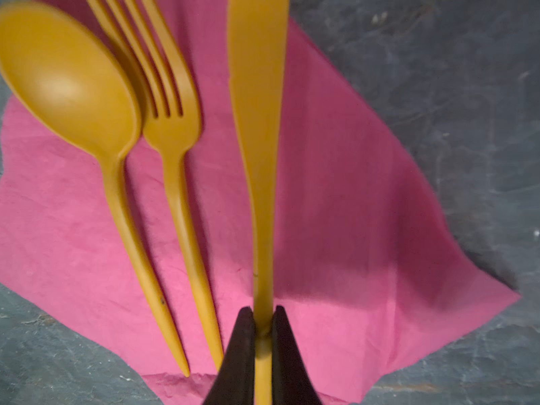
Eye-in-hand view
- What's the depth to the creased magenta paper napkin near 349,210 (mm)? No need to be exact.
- roughly 85 millimeters
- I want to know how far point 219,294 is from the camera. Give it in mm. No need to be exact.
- roughly 112 millimeters
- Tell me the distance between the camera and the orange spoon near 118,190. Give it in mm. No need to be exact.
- roughly 89 millimeters
